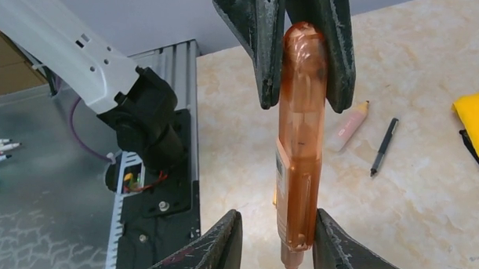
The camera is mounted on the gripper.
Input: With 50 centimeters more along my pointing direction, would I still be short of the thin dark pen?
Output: no
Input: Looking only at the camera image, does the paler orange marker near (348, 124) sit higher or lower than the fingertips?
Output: In the camera image, the paler orange marker near (348, 124) appears higher than the fingertips.
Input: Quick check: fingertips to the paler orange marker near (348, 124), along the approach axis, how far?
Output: 28.7 centimeters in the pointing direction.
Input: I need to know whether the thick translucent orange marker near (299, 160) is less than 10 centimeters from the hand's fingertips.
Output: yes
